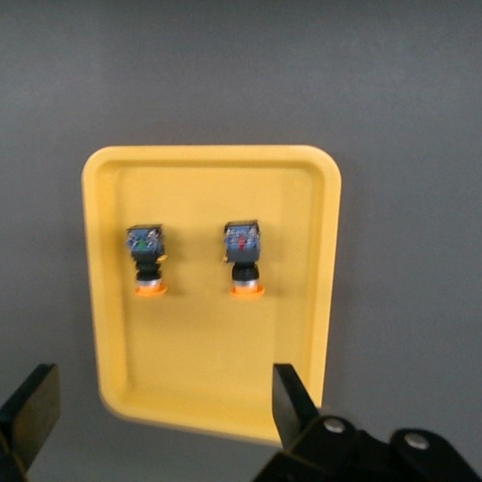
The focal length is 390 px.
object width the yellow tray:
26.7 cm
